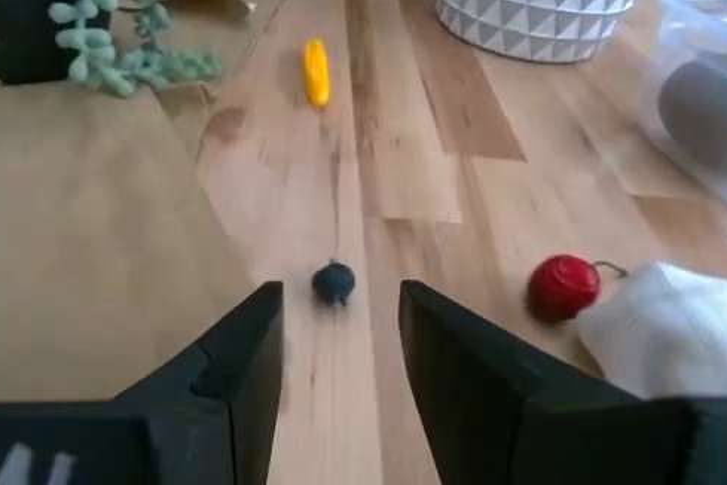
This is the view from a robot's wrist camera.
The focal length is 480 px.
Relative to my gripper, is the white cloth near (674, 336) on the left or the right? right
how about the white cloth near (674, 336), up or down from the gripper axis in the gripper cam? down
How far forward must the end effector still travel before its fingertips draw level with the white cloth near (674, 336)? roughly 0.6 inches
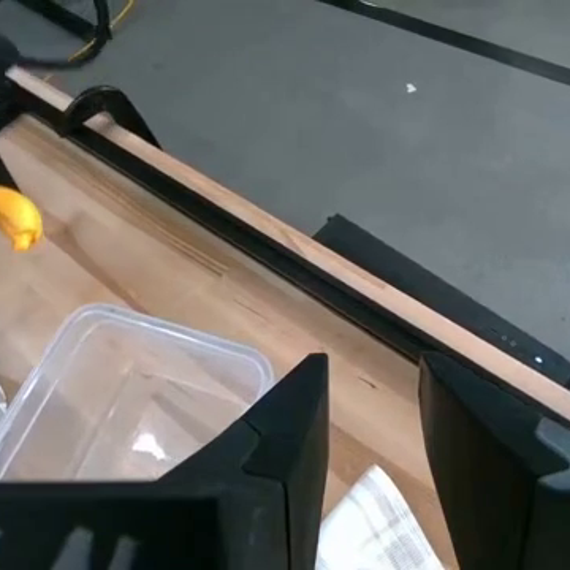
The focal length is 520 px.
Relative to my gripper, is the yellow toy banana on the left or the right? left
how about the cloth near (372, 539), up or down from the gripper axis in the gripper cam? down
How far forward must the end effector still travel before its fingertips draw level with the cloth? roughly 5.4 inches
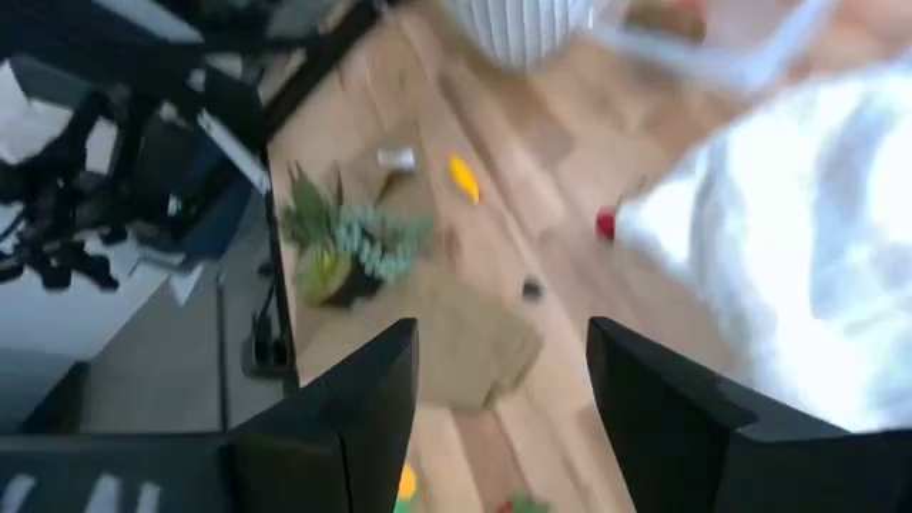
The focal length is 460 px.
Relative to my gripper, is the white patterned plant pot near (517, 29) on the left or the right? right
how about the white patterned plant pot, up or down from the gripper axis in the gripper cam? up
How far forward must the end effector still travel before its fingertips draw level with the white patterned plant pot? roughly 15.0 inches
